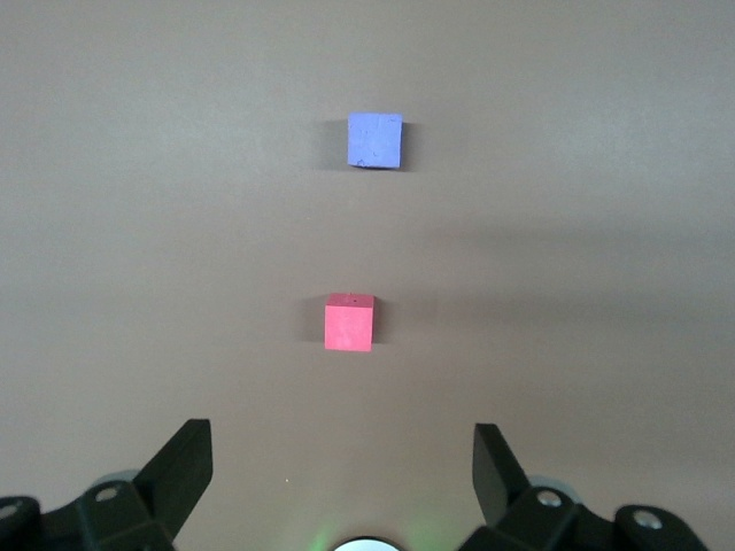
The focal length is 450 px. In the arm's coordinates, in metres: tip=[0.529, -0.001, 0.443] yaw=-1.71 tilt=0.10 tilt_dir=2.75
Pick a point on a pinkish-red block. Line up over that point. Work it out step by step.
Pinkish-red block: at (348, 312)
Where the gripper would land: (371, 265)
Offset right in the picture ~ -0.028 m
Offset up in the picture ~ -0.050 m
Picture right, in the arm's axes = (cos(yaw), sin(yaw)) = (cos(-1.71), sin(-1.71)) = (-0.139, -0.990)
Picture up, in the arm's axes = (-sin(yaw), cos(yaw)) = (0.990, -0.139)
Move = offset right * picture right + offset up * picture up = -0.028 * (-0.139, -0.990) + (-0.050) * (0.990, -0.139) = (-0.046, 0.035) m
Target = tip + move = (0.529, -0.001) + (-0.046, 0.035) = (0.483, 0.034) m
Length of the move = sqrt((-0.046)**2 + 0.035**2) = 0.058 m
Lined up to begin with (within 0.02 m)? 0.058 >= 0.02, so no
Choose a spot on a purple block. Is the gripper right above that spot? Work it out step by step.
Purple block: at (373, 132)
Where the gripper would land: (371, 265)
Offset right in the picture ~ 0.006 m
Offset up in the picture ~ 0.165 m
Picture right, in the arm's axes = (cos(yaw), sin(yaw)) = (cos(-1.71), sin(-1.71)) = (-0.139, -0.990)
Picture up, in the arm's axes = (-sin(yaw), cos(yaw)) = (0.990, -0.139)
Move = offset right * picture right + offset up * picture up = 0.006 * (-0.139, -0.990) + 0.165 * (0.990, -0.139) = (0.163, -0.029) m
Target = tip + move = (0.529, -0.001) + (0.163, -0.029) = (0.692, -0.030) m
Length of the move = sqrt(0.163**2 + (-0.029)**2) = 0.166 m
Lined up (within 0.02 m)? 0.166 >= 0.02, so no
